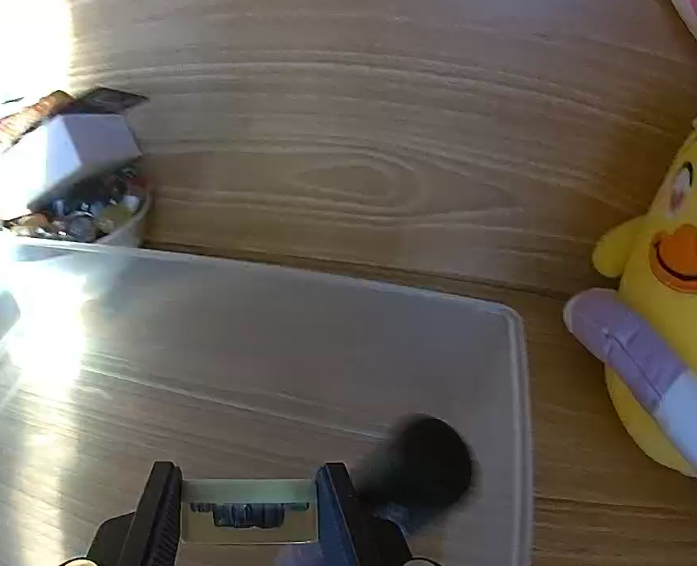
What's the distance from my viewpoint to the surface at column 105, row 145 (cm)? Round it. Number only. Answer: 26
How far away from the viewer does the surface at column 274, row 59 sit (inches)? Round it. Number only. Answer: 10
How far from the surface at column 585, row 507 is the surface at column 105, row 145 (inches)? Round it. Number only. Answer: 13
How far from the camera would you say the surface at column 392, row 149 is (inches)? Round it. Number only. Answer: 11
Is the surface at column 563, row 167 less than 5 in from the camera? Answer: no
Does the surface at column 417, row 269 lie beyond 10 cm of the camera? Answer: yes
